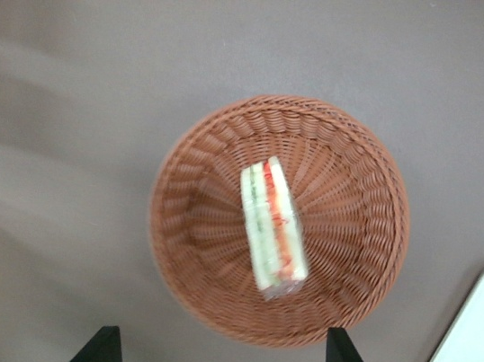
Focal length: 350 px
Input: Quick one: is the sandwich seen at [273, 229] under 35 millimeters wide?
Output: no
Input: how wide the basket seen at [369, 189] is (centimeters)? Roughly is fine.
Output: Side to side, the width of the basket seen at [369, 189] is about 29 centimeters.
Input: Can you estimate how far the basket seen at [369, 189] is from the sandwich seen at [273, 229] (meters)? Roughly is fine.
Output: The Euclidean distance from the sandwich seen at [273, 229] to the basket seen at [369, 189] measures 0.13 meters.
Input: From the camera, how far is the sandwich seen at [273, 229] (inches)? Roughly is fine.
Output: From where the picture was taken, the sandwich seen at [273, 229] is about 14 inches away.
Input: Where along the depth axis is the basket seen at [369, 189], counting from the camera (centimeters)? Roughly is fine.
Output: The depth of the basket seen at [369, 189] is 40 centimeters.
